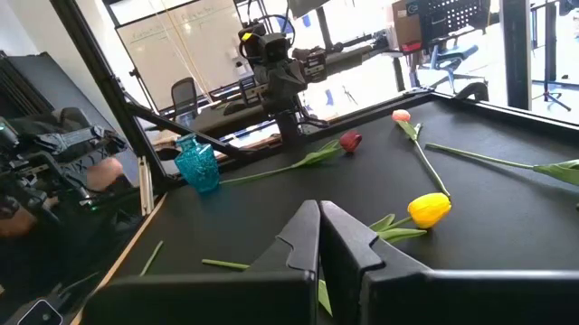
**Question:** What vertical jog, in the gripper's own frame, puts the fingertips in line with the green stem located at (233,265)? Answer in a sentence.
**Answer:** Seen from the wrist camera, the green stem located at (233,265) sits off the gripper axis vertically, at 8.2 in down.

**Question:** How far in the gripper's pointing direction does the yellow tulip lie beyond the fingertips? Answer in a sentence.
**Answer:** Along where the gripper points, the separation between its tips and the yellow tulip is 7.5 in.

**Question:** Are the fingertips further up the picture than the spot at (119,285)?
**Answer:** Yep.

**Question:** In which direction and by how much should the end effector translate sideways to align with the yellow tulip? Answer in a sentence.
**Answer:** The left/right displacement of the yellow tulip relative to the tool tip is 5.4 in right.

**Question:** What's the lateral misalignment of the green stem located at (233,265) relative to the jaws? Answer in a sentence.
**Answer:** Taken left-right from the claw, the green stem located at (233,265) is located 3.6 in left.

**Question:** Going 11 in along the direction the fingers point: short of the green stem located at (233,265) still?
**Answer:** Nope

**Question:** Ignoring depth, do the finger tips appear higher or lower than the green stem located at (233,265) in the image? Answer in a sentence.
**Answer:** In the image, the finger tips appear higher than the green stem located at (233,265).

